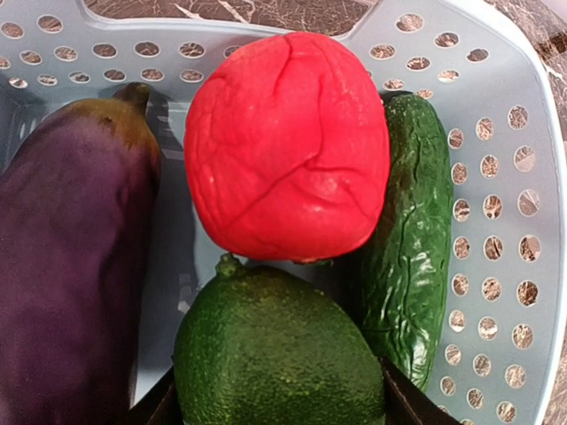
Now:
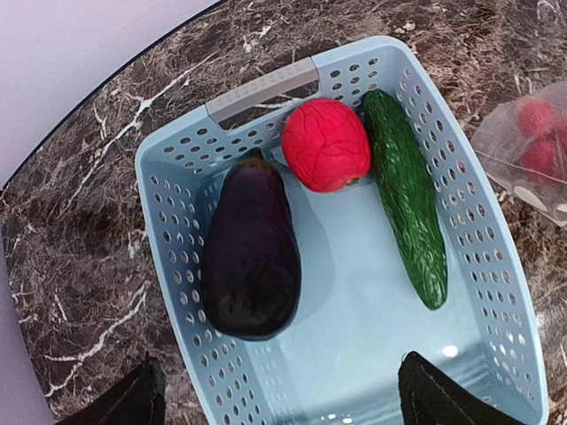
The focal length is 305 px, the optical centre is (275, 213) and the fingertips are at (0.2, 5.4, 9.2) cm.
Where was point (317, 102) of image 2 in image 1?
[335, 47]
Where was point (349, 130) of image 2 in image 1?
[378, 151]
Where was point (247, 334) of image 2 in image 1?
out of view
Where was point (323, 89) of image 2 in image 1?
[358, 36]
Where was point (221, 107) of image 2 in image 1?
out of view
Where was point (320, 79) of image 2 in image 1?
[375, 9]
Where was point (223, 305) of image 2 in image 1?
out of view
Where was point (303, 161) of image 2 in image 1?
[225, 174]
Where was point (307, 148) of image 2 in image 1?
[257, 146]
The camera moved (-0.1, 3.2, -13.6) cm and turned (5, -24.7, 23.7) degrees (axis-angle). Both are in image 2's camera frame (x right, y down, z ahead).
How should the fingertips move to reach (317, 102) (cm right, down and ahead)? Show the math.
In image 1: (335, 47)
Lens distortion: large, but it has little effect on this depth
Corrected for the turn = (335, 47) rotated by (-5, 24.7, -23.7) degrees = (402, 21)
Parallax in x = 402 - 317 = 85 px
Pixels from centre = 402 - 275 = 127 px
Depth = (focal length × move right - pixels from centre × move ahead) / parallax = (305 × (-0.1) - 127 × (-13.6)) / 85 = (-30.5 - (-1727.2)) / 85 = 1696.7 / 85 = 20.0 cm
Right of the camera ≈ 2.9 cm
Down from the camera ≈ -7.7 cm
Offset = (right, down, depth) - fingertips = (2.9, -7.7, 20.0) - (0.2, 5.4, 9.2) = (2.7, -13.1, 10.8) cm
If I closed now, would that point be between the fingertips? no
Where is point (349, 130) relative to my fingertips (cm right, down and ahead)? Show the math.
In image 1: (378, 151)
Lens distortion: small
Corrected for the turn = (378, 151) rotated by (-5, 24.7, -23.7) degrees = (511, 90)
Parallax in x = 511 - 349 = 162 px
Pixels from centre = 511 - 275 = 236 px
Depth = (focal length × move right - pixels from centre × move ahead) / parallax = (305 × (-0.1) - 236 × (-13.6)) / 162 = (-30.5 - (-3209.6)) / 162 = 3179.1 / 162 = 19.6 cm
Right of the camera ≈ 5.0 cm
Down from the camera ≈ -5.6 cm
Offset = (right, down, depth) - fingertips = (5.0, -5.6, 19.6) - (0.2, 5.4, 9.2) = (4.8, -11.0, 10.4) cm
If I closed now, would that point be between the fingertips? no
